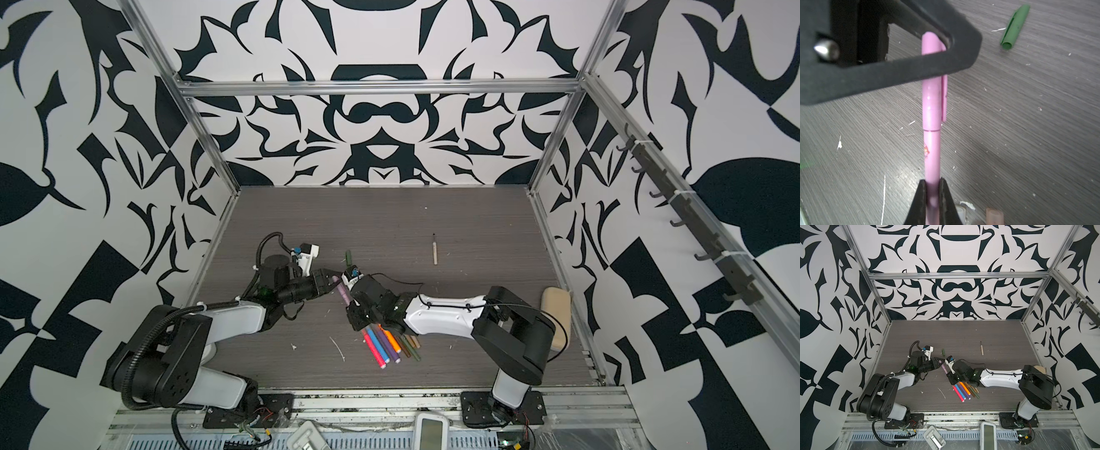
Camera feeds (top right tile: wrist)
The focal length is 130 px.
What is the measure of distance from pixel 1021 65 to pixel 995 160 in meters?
0.113

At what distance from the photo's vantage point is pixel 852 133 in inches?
7.22

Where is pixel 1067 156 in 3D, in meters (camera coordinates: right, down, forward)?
(0.115, 0.041, 0.142)

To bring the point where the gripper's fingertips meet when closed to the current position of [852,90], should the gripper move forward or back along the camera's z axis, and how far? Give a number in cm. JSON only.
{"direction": "back", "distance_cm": 4.8}

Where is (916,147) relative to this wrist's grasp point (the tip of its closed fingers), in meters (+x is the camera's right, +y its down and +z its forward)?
(-0.031, -0.007, 0.071)

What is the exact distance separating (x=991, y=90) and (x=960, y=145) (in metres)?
0.076

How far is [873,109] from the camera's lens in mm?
188

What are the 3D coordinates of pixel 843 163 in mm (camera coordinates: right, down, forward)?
(-164, 74, 173)

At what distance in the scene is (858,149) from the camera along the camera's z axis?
175 millimetres

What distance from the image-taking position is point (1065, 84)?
159 millimetres

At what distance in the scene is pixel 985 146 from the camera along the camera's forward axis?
153 millimetres

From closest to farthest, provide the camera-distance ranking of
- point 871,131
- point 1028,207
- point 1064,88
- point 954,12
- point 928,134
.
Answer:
point 954,12 → point 928,134 → point 1028,207 → point 1064,88 → point 871,131

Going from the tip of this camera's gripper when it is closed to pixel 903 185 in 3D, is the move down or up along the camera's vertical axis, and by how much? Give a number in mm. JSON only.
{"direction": "down", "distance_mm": 36}

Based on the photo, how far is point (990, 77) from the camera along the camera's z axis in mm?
173

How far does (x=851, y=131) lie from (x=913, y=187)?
5.22 inches

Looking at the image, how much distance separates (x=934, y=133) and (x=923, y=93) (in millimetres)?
24

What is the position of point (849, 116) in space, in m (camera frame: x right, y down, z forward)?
(-0.169, 0.007, 0.192)

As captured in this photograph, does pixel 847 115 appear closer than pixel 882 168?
No

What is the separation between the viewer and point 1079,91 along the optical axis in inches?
6.11

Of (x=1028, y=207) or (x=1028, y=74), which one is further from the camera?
(x=1028, y=74)

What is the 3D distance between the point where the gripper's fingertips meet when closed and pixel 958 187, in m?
0.065

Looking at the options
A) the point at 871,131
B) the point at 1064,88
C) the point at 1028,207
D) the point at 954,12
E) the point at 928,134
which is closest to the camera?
the point at 954,12

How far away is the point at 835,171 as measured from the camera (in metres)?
0.172

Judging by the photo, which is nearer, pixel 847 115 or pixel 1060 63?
pixel 1060 63

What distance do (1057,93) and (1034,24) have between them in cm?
9.2

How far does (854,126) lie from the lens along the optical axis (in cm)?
18.6

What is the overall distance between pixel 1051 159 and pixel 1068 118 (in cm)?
4.4
